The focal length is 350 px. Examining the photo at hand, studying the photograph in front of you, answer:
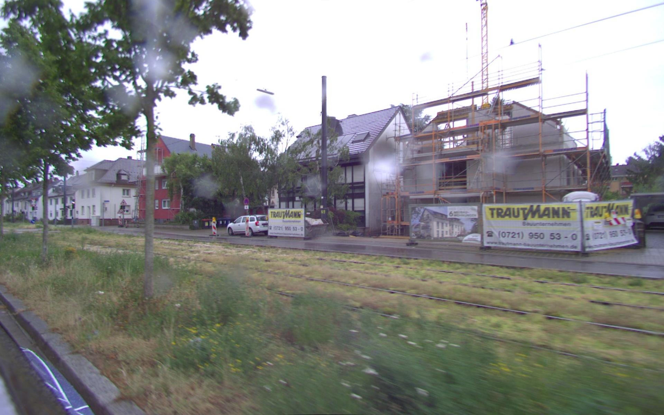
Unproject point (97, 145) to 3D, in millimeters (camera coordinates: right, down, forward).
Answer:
(-6154, -1591, 9234)

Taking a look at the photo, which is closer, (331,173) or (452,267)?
(452,267)

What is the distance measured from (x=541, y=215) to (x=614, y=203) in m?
2.74

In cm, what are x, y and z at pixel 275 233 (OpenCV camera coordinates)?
(-342, 176, 2315)

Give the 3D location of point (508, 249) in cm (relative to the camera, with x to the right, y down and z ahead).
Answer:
(768, 178, 1456)

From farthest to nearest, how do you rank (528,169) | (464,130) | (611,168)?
(611,168) → (464,130) → (528,169)

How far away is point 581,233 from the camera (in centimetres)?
1246

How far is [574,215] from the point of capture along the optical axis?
12592 millimetres

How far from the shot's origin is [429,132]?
77.4ft

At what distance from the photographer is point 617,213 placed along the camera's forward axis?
13243 millimetres

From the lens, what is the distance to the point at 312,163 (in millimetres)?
28735

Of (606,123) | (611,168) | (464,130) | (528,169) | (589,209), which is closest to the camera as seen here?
(589,209)

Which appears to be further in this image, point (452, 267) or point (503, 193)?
point (503, 193)

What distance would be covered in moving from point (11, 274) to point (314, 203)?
85.4ft

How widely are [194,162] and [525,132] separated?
3452 cm

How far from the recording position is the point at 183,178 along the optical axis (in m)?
38.5

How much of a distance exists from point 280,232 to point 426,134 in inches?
467

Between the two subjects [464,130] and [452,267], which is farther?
[464,130]

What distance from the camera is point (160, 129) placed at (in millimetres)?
4782

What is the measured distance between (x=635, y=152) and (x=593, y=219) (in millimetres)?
73096

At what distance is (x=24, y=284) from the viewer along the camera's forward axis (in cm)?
662

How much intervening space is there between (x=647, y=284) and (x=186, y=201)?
39723 mm

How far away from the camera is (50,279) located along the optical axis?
696 cm
